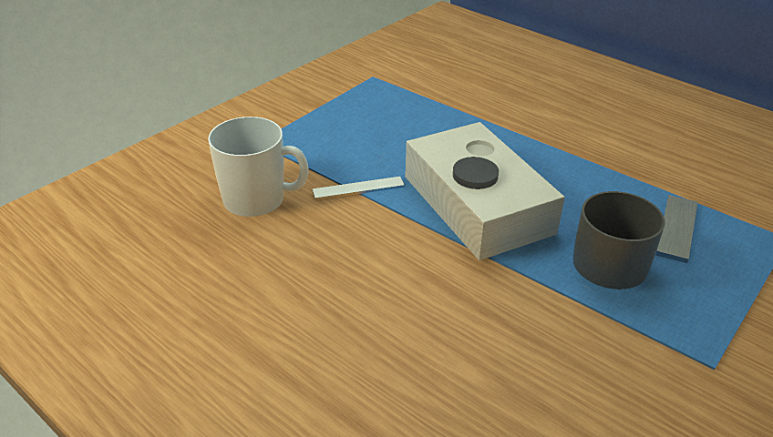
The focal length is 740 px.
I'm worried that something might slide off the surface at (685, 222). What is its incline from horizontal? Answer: 0°
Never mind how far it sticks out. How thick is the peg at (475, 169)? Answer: 5.1 cm
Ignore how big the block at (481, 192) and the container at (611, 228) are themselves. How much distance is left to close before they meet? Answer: 2.8 cm
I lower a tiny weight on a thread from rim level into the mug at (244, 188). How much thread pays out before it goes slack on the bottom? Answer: 8.3 cm
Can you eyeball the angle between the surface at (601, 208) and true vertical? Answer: 0°
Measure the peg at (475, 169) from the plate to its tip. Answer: 0.9 cm
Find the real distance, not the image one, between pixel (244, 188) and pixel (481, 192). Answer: 26.3 cm
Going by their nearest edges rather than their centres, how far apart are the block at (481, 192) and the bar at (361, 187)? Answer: 0.8 cm
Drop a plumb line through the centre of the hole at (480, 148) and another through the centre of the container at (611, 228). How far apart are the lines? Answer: 19.4 cm
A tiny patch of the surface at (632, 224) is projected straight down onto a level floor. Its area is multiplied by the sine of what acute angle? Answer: 1°
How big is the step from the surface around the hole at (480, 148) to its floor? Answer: 0.5 cm
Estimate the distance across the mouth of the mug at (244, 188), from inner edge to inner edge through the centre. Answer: 7.9 cm
